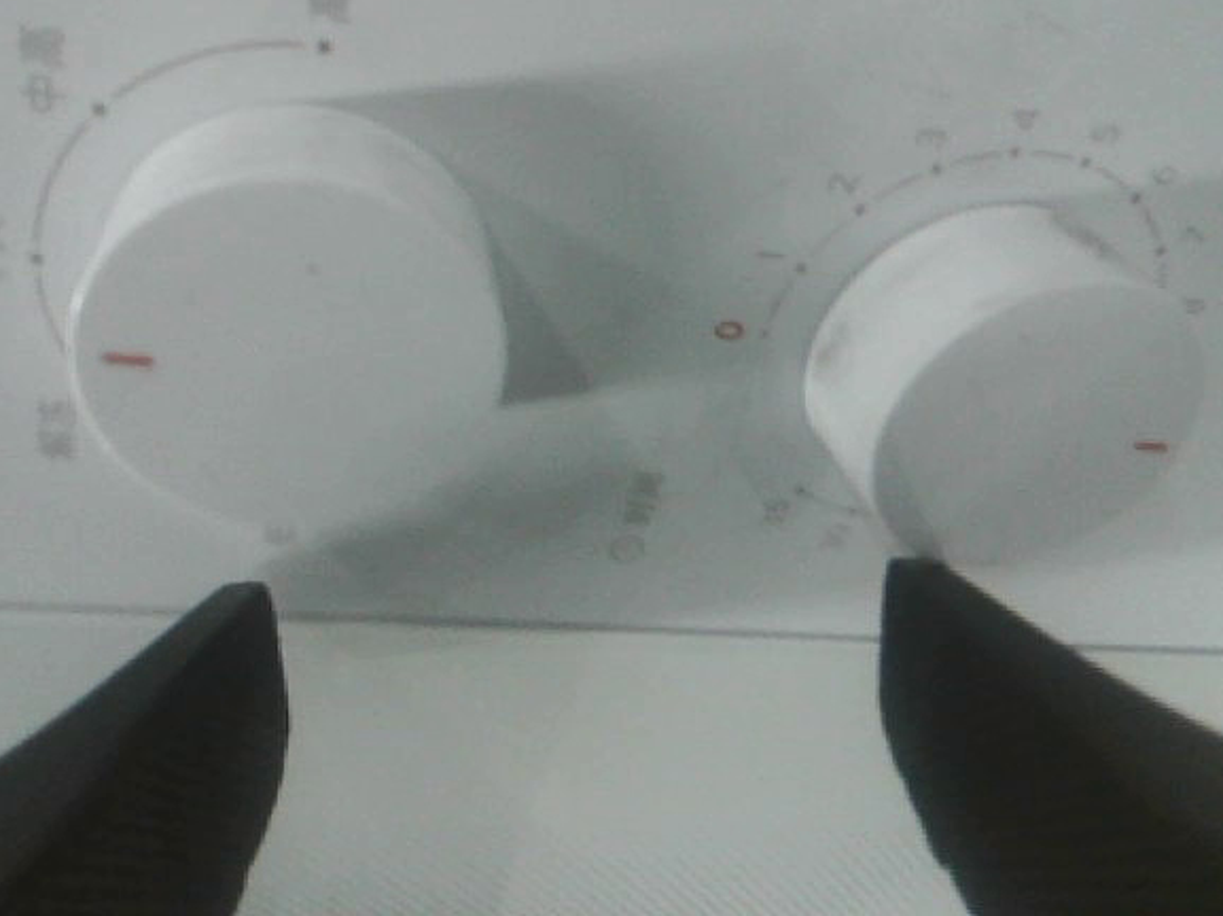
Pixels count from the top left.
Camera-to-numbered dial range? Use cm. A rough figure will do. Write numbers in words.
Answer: eleven centimetres
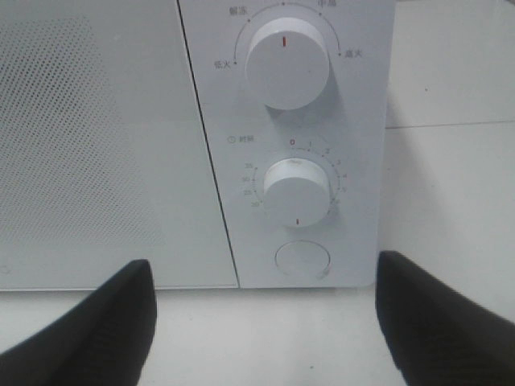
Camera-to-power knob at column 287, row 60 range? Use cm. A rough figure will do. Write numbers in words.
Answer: seventeen centimetres
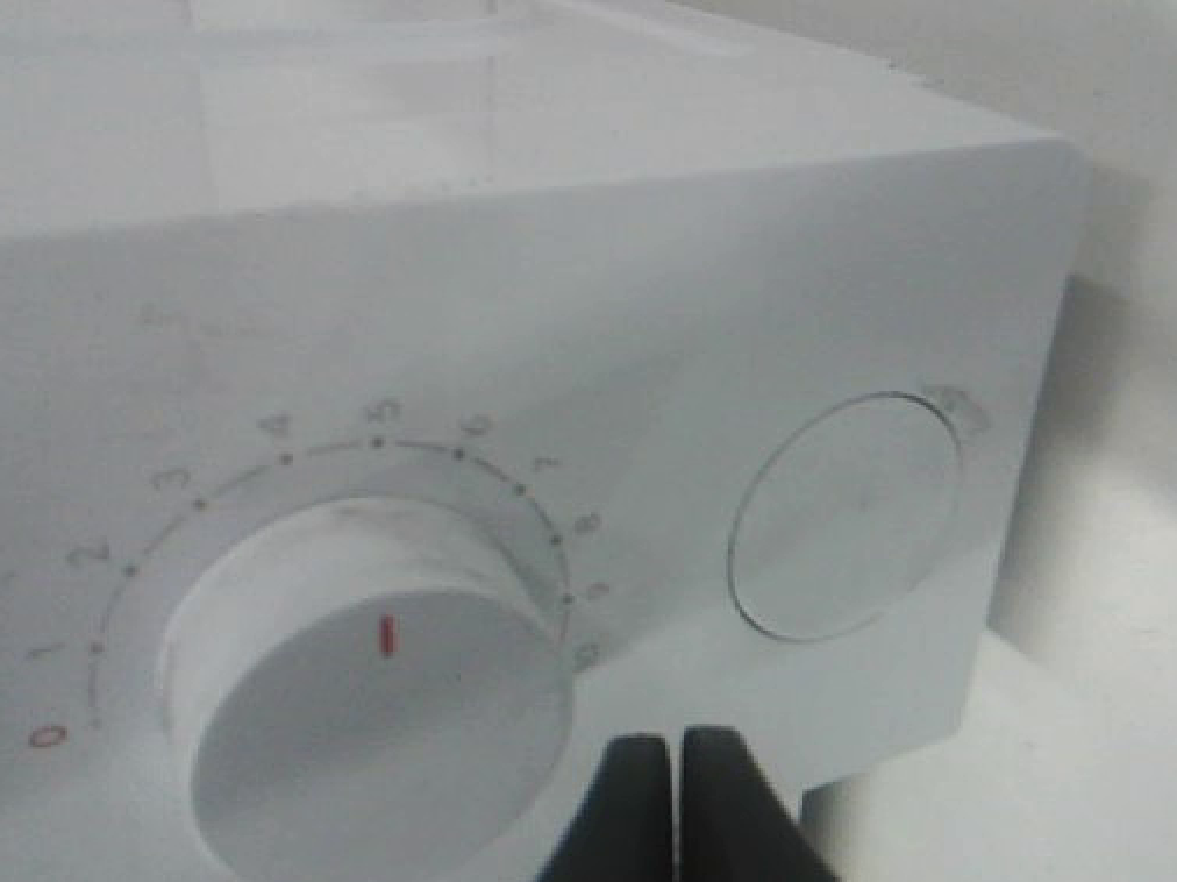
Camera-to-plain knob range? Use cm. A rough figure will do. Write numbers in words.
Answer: ten centimetres
